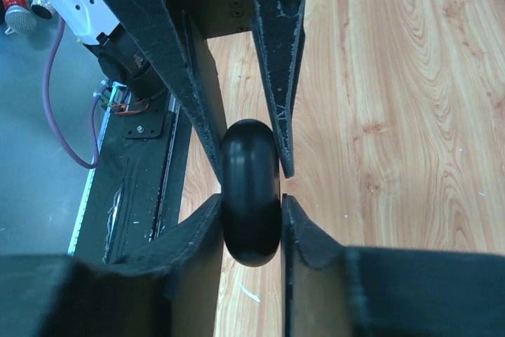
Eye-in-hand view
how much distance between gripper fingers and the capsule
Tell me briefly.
About 2.8 cm.
